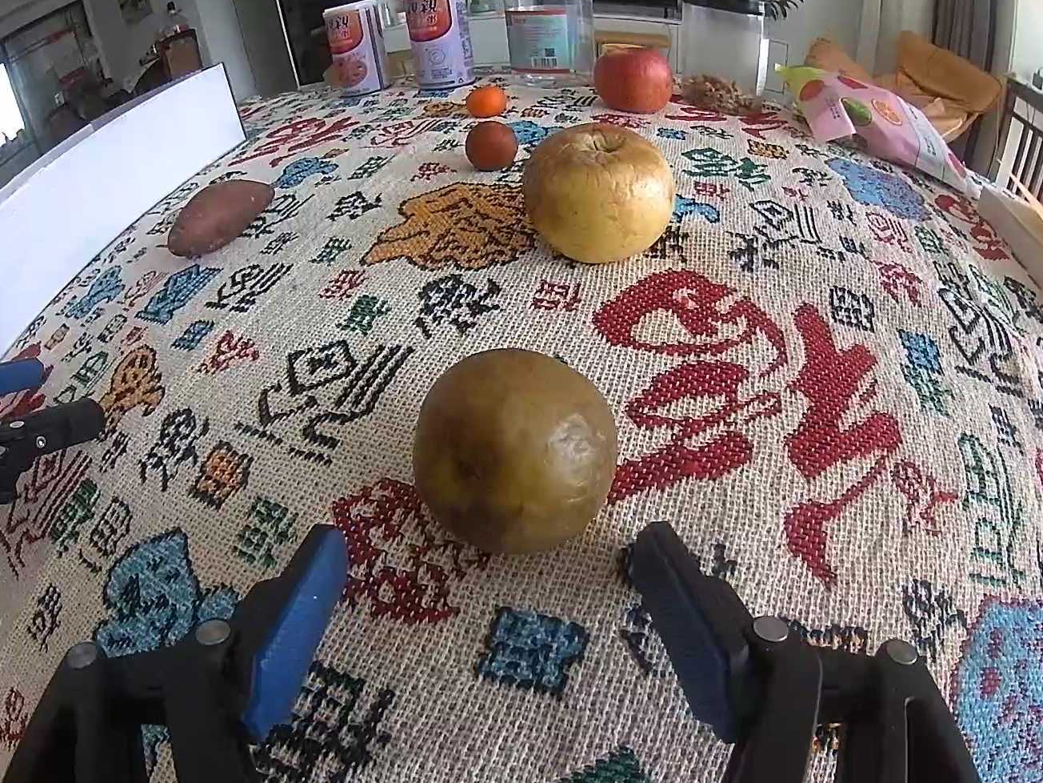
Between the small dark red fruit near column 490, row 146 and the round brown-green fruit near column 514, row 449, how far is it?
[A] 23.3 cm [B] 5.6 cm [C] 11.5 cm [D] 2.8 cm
A

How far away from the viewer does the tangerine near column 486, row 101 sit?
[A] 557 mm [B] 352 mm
B

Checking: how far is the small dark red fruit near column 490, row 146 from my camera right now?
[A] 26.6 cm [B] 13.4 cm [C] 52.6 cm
A

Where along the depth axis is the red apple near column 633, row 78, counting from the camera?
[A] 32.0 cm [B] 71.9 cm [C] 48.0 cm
A

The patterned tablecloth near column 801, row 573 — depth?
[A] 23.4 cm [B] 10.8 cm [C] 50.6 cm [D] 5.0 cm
B

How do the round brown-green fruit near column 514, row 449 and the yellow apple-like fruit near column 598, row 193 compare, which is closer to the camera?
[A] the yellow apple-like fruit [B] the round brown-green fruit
B

